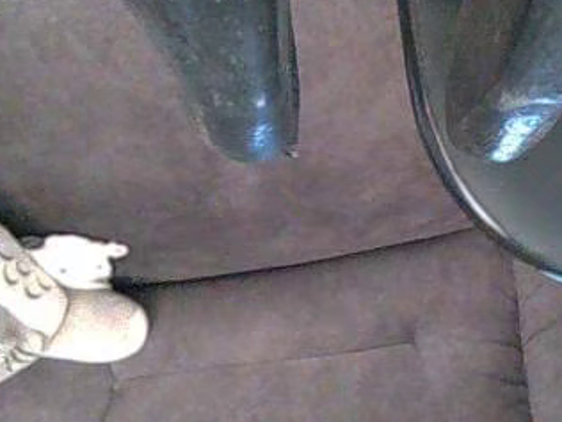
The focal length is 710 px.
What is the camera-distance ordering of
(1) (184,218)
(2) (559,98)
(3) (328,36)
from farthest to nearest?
(1) (184,218) → (3) (328,36) → (2) (559,98)

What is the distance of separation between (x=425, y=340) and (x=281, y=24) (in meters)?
0.868

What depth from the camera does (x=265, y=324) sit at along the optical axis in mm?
916

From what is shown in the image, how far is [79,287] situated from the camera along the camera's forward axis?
87.3 centimetres

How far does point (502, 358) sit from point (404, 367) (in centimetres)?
12.9

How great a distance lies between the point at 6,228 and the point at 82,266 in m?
0.097

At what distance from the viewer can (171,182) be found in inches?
29.54

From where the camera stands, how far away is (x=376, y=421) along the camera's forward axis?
0.900 metres

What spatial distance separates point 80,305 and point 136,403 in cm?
15.2

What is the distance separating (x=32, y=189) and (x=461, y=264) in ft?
1.701

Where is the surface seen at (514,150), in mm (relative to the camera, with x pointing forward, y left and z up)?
(96, -33, 8)

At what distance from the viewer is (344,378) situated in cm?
90.1

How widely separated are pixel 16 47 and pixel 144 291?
0.410 m

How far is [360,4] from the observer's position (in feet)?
1.967

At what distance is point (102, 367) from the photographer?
943mm

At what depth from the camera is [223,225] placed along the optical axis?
826 millimetres

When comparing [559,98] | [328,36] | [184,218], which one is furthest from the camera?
[184,218]

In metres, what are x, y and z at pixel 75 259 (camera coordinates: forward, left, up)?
(0.835, 0.232, -0.055)

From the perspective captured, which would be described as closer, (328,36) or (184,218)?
(328,36)

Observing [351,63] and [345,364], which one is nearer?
[351,63]

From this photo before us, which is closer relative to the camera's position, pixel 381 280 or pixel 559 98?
pixel 559 98

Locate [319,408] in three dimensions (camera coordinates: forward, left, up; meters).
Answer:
(0.902, -0.050, -0.251)

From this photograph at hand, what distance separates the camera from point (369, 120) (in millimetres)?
690
